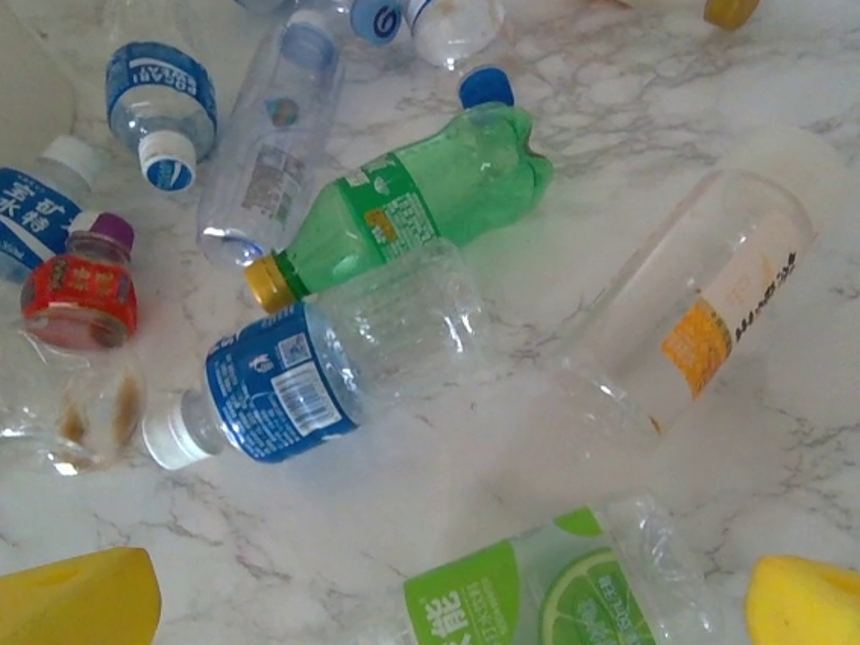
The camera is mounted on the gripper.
> How far forward along the gripper's pointing direction does the green bottle at <460, 184> sit relative to the gripper's fingertips, in cm? Round it.
22 centimeters
> How much does the wrist need to advance for the fingertips to be even with the blue-labelled bottle at <161, 97>, in cm? Round it.
31 centimeters
> to point at the blue-labelled bottle at <161, 97> how must the gripper move in left right and up down
[cm] Round it.
17 centimeters left and 6 centimeters up
> Tell me the horizontal and vertical moves to align the end effector with the green bottle at <460, 184>. [cm] Round it.
0 centimeters right and 3 centimeters up
